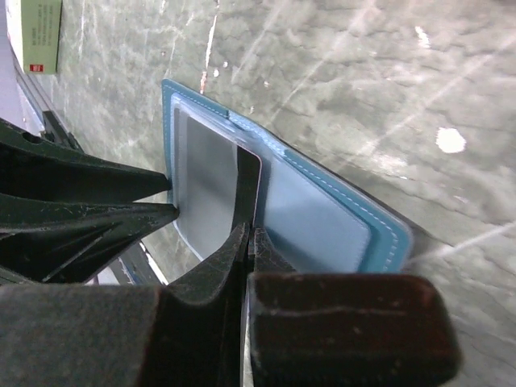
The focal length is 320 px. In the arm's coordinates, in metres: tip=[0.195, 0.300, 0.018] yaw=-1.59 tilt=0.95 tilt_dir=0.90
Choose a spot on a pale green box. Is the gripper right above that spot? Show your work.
Pale green box: at (33, 19)
Spot straight below the gripper: (271, 221)
Gap right in the picture ≈ -0.299 m
Gap up in the picture ≈ 0.114 m
Picture right, in the arm's axes = (cos(yaw), sin(yaw)) = (cos(-1.59), sin(-1.59)) = (-0.019, -1.000)
Picture up, in the arm's axes = (-sin(yaw), cos(yaw)) = (1.000, -0.019)
Move = gap right × picture right + gap up × picture up = -0.299 × (-0.019, -1.000) + 0.114 × (1.000, -0.019) = (0.120, 0.297) m
New position = tip + move = (0.195, 0.300) + (0.120, 0.297) = (0.315, 0.597) m
Length of the move = √(0.120² + 0.297²) = 0.320 m
Lined up (within 0.02 m)? 0.320 ≥ 0.02, so no
